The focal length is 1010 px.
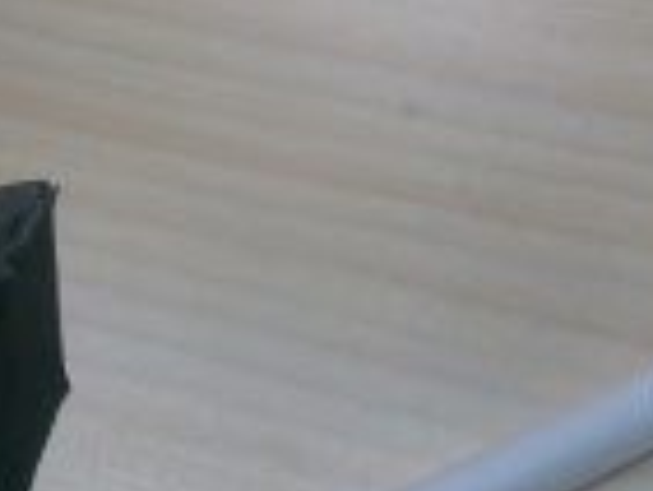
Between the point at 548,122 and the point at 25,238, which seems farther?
the point at 548,122

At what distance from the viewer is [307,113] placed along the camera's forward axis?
214 millimetres

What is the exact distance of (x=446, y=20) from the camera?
0.226 m

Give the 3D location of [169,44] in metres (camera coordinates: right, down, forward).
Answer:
(-0.035, -0.045, 0.222)

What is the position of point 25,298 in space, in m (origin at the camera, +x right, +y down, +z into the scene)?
(-0.026, 0.005, 0.086)

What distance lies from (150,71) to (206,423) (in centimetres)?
8.1

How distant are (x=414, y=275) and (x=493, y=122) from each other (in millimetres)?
40

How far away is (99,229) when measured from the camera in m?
0.200

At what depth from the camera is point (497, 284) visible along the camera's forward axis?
194 millimetres

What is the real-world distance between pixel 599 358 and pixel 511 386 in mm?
17

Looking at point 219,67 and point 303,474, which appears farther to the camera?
point 219,67

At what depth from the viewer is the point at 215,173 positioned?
8.12 inches

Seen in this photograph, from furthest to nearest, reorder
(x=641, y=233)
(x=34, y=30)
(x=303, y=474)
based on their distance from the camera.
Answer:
(x=34, y=30) > (x=641, y=233) > (x=303, y=474)

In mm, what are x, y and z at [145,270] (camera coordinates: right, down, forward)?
(-35, 5, 195)

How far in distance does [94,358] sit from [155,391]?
0.013m

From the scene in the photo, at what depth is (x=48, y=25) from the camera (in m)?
0.225

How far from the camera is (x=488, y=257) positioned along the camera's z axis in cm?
19.7

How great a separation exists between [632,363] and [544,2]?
0.087 m

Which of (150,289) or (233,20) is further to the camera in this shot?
(233,20)

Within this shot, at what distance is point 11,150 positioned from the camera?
0.684ft

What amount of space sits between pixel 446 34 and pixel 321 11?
29mm

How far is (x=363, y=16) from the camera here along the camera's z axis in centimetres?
22.6

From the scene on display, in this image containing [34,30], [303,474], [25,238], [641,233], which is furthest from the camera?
[34,30]
